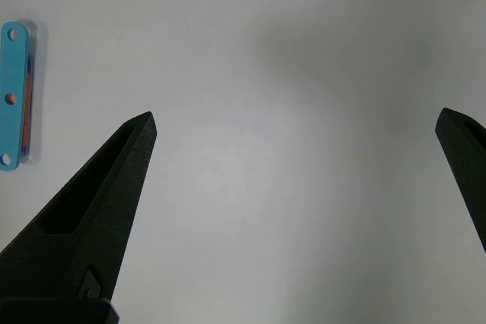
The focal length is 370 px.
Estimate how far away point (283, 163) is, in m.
0.296
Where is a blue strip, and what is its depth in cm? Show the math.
Location: (14, 43)
Edges: (7, 170), (15, 22)
Span in pixels = sqrt((15 - 7)^2 + (170 - 22)^2) = 148 px
Real span: about 11.8 cm
Depth = focal length * real span / span in pixels = 370 * 11.8 / 148 = 29.5 cm
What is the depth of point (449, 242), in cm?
29.9
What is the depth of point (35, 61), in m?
0.294
